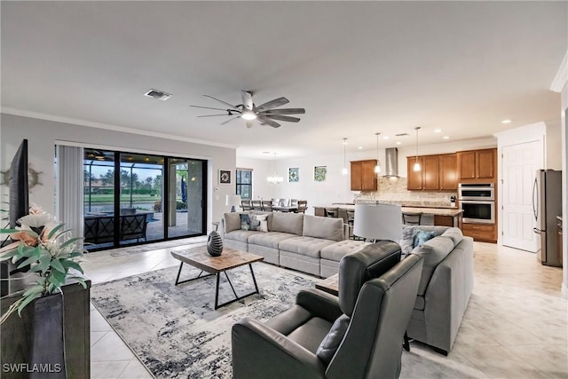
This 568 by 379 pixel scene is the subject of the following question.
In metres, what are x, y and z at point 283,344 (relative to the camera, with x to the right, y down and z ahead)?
(0.00, 0.79, 1.28)

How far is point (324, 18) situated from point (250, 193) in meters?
9.20

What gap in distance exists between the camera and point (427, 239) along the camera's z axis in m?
2.84

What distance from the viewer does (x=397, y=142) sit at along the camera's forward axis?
7.09 metres

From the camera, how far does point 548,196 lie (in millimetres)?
4371

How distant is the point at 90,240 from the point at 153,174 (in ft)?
6.27

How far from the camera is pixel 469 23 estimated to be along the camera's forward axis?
202 cm

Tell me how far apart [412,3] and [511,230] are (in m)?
6.16

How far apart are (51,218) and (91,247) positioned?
16.1 ft

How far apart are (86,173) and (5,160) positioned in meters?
1.22

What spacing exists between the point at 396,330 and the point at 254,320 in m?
0.76

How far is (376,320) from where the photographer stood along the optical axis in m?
1.03

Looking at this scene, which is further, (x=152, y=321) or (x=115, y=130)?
(x=115, y=130)

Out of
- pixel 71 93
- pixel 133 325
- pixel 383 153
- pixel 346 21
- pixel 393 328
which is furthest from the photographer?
pixel 383 153

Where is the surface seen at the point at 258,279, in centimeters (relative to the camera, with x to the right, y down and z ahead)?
(-38, 133, 375)

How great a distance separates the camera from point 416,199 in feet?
25.1

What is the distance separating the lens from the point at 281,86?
3.23 m

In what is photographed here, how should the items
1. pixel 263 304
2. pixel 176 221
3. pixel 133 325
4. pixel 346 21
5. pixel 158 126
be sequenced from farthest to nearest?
pixel 176 221, pixel 158 126, pixel 263 304, pixel 133 325, pixel 346 21

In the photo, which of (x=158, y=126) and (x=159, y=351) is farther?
(x=158, y=126)

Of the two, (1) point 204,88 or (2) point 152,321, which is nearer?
(2) point 152,321

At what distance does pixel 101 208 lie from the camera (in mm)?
5453

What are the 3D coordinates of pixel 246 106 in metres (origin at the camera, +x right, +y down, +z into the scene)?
(-0.49, -1.07, 3.26)

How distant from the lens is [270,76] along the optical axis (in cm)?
296
